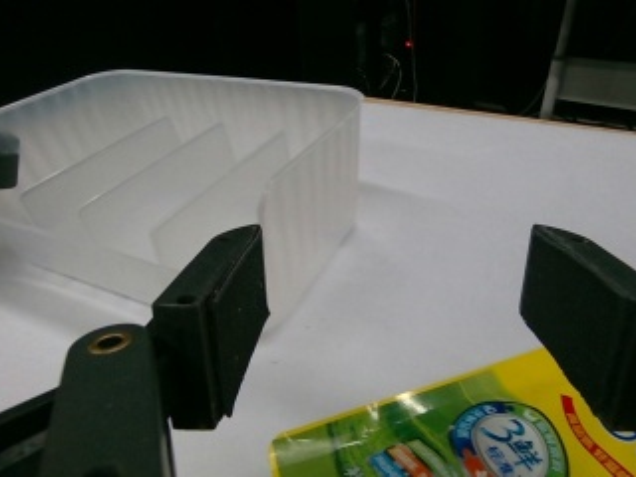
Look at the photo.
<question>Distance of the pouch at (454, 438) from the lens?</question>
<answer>5.9 inches.</answer>
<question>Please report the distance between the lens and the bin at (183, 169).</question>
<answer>11.9 inches.</answer>
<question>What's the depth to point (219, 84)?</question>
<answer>11.5 inches.</answer>
